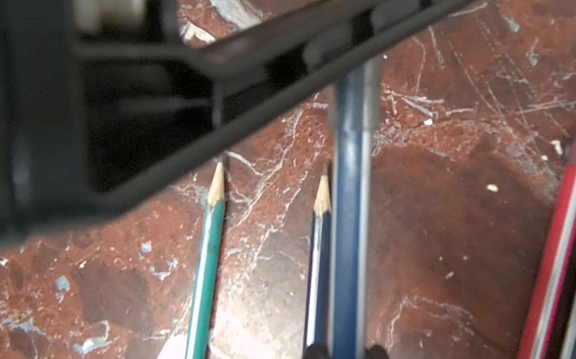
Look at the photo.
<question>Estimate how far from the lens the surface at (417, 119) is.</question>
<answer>15.3 centimetres</answer>
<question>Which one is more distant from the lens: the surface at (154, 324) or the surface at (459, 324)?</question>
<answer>the surface at (154, 324)</answer>
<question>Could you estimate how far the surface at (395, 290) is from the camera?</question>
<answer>15.2 centimetres</answer>
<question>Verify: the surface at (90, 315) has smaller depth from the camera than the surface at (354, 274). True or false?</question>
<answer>false</answer>
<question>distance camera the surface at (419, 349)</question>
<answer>14.9 centimetres</answer>
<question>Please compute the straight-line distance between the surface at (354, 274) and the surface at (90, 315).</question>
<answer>13.1 centimetres</answer>
